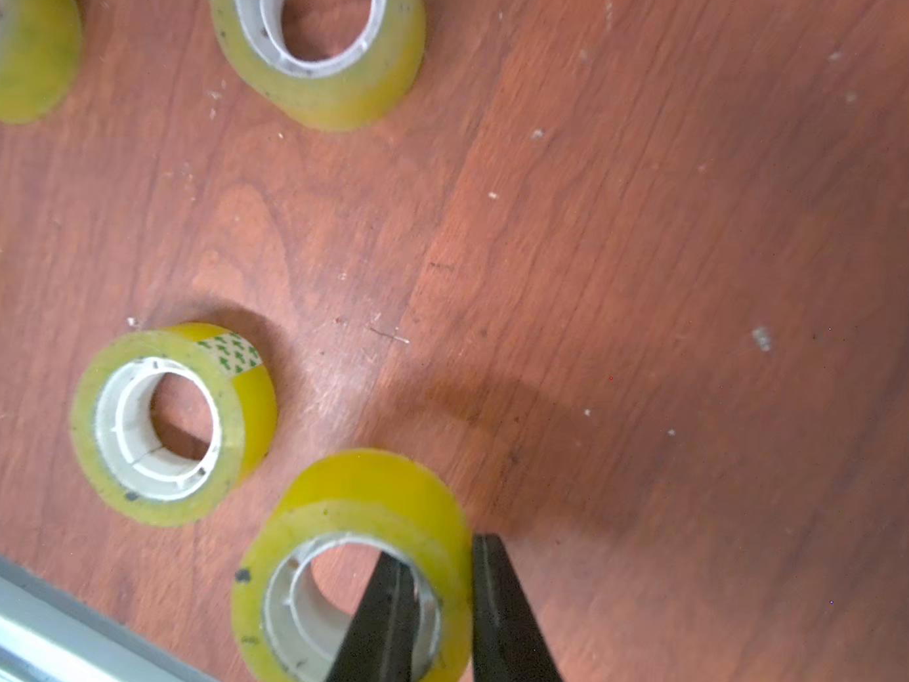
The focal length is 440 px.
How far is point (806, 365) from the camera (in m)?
0.11
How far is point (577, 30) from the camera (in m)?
0.11
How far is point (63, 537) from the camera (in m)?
0.14
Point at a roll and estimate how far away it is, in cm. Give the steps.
Position in the image: (166, 489)
Edges: (158, 330), (191, 521)
Size in the image = sqrt((191 - 158)^2 + (521 - 330)^2) = 194 px
Real size: about 4.6 cm
Depth = focal length * real size / size in the image = 440 * 4.6 / 194 = 10.4 cm
